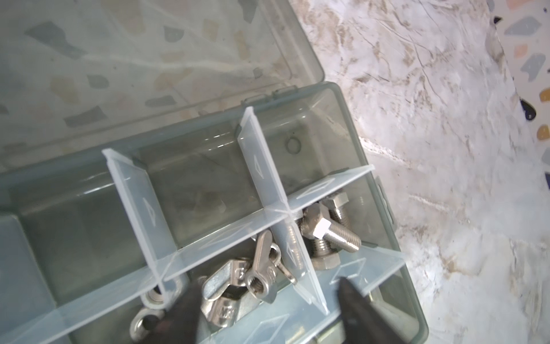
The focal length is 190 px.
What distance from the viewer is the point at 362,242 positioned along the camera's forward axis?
168 mm

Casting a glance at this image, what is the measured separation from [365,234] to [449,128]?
0.672ft

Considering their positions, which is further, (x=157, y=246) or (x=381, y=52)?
(x=381, y=52)

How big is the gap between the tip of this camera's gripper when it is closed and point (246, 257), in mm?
57

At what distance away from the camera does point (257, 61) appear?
0.174 meters

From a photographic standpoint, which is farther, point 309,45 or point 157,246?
point 309,45

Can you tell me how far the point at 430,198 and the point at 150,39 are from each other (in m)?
0.318

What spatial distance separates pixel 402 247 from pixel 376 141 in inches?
4.40

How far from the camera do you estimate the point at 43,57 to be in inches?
5.09

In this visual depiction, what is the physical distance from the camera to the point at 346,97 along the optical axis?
8.01 inches

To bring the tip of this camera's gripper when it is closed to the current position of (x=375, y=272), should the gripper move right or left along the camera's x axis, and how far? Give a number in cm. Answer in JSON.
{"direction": "right", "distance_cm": 7.2}

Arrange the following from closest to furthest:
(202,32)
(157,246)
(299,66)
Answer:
(157,246), (202,32), (299,66)

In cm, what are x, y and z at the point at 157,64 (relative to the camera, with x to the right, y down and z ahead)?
(-8.8, -8.3, 15.0)

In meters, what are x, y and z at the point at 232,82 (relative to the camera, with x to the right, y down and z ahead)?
(-0.033, -0.077, 0.165)

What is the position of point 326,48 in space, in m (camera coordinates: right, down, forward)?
(0.057, -0.126, 0.201)

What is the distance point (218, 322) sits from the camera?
0.131 metres

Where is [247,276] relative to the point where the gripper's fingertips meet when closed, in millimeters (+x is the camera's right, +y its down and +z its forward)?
(-17, 14, 40)

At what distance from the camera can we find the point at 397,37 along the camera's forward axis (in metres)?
0.236

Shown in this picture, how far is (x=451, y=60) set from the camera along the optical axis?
264 millimetres

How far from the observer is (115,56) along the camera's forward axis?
14.2cm

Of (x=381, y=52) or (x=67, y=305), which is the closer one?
(x=67, y=305)

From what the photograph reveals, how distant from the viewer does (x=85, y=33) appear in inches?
5.45

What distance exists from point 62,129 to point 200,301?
140 millimetres

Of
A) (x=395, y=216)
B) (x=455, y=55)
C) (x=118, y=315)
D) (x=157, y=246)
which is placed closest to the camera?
(x=157, y=246)

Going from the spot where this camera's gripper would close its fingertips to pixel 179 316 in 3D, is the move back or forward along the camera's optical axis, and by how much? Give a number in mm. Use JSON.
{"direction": "back", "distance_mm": 26}

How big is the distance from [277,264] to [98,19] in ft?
0.703
